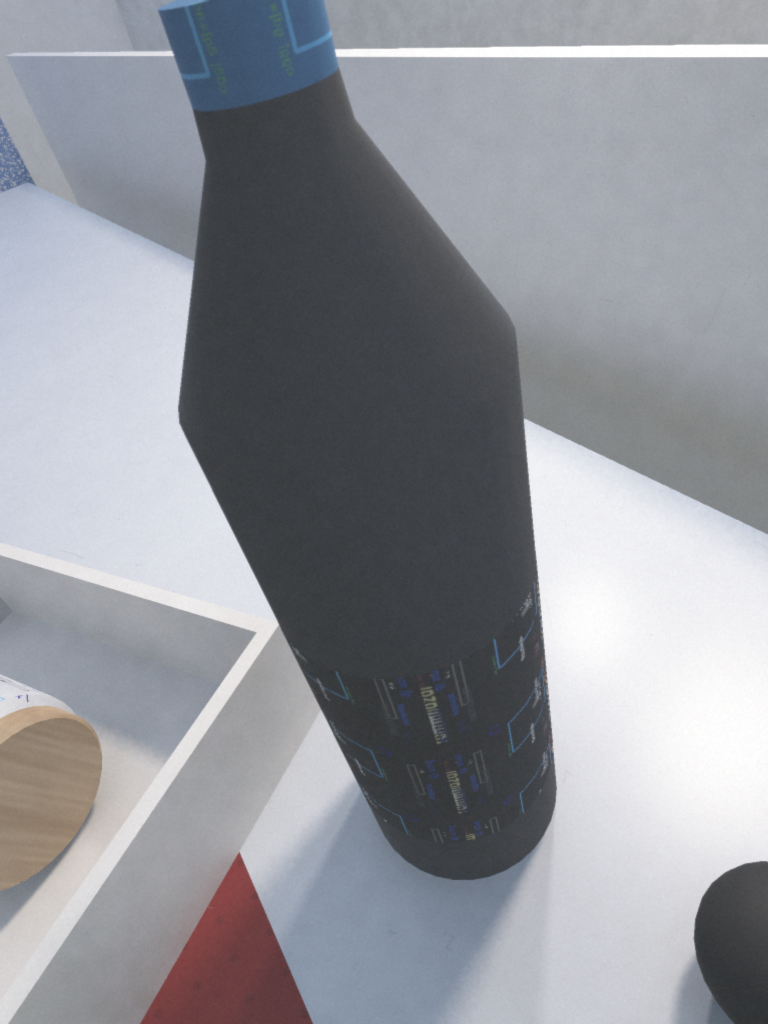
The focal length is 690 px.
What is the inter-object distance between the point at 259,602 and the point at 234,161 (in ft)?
1.118

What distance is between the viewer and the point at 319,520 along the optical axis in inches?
6.14

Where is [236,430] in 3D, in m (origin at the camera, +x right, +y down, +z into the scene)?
(-0.032, -0.018, 0.150)

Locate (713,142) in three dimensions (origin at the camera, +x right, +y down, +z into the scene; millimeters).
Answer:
(184, -206, 386)

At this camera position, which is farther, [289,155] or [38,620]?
[38,620]

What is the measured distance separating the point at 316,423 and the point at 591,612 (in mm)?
286

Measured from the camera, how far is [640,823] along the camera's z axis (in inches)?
11.86

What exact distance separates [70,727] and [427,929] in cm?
18.7

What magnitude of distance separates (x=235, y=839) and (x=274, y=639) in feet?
0.312

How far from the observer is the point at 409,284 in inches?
5.59

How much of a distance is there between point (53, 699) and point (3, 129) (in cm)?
155.7

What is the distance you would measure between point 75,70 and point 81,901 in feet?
4.263

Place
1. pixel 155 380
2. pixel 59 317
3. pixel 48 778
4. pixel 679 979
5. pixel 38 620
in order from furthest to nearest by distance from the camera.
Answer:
pixel 59 317, pixel 155 380, pixel 38 620, pixel 48 778, pixel 679 979

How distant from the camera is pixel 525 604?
207 mm

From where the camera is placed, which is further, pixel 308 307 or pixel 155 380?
pixel 155 380

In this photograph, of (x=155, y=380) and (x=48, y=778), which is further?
(x=155, y=380)

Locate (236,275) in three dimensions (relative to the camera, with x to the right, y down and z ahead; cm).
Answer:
(-3.0, -4.8, 14.0)

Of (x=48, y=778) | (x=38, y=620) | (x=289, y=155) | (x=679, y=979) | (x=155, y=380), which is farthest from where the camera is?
(x=155, y=380)

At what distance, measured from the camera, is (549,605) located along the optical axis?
1.299ft

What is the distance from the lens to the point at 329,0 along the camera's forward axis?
8.487 ft

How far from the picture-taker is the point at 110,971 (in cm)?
26.4

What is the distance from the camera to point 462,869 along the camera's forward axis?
0.955 feet

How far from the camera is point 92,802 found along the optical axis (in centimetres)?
35.0
